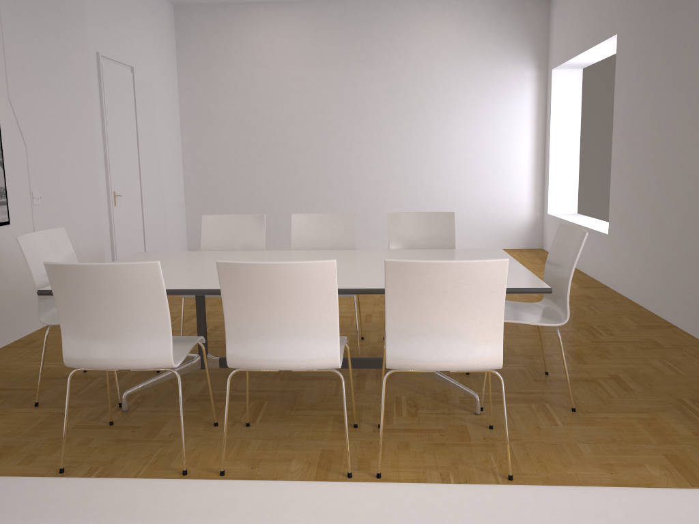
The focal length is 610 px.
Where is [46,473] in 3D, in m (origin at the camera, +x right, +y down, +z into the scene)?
(-1.30, 0.96, 2.59)

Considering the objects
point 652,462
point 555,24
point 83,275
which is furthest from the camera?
point 555,24

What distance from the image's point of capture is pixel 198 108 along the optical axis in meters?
8.68

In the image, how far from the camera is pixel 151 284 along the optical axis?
243 centimetres

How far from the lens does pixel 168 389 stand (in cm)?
354

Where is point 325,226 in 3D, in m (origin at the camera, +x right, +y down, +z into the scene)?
(-0.17, -0.16, 4.38)

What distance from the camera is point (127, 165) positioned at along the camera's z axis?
691 cm

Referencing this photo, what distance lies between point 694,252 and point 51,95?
522cm

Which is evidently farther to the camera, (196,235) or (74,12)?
(196,235)

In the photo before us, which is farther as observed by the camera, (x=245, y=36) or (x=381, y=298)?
(x=245, y=36)

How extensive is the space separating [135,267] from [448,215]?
250cm

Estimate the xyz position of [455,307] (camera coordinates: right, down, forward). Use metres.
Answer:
(0.42, 0.23, 2.38)

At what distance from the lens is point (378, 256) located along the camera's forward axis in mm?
3677

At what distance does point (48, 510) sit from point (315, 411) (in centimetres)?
246

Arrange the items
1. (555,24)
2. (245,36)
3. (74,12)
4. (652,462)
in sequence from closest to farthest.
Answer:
1. (652,462)
2. (74,12)
3. (555,24)
4. (245,36)

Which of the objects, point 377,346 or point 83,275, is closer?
point 83,275

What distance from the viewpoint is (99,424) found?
3081 mm

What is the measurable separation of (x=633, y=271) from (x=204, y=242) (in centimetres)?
377

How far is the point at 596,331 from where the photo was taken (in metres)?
4.55

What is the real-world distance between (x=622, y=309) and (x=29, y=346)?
4742 mm

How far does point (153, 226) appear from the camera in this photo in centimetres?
772

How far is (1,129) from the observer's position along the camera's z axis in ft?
14.5

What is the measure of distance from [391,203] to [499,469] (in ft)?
20.8
